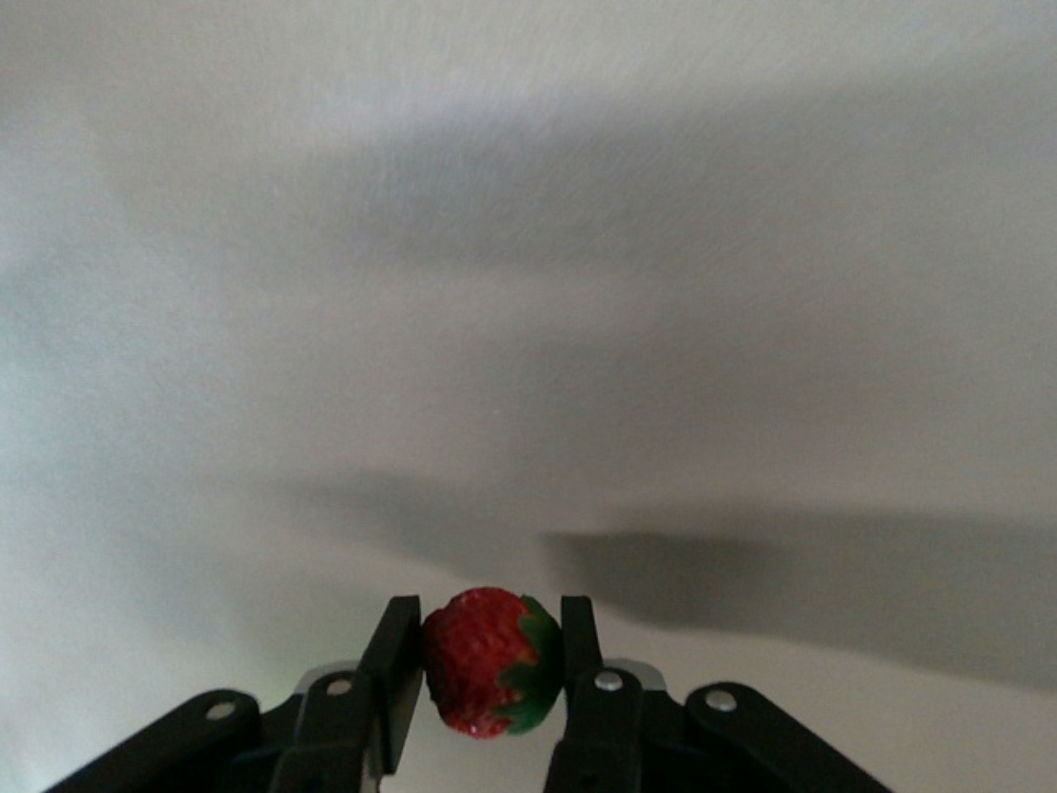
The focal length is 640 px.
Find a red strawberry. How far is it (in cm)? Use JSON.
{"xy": [471, 663], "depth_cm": 13.1}
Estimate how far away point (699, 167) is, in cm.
12.7
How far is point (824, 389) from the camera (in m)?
0.14
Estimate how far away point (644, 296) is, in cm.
14.3
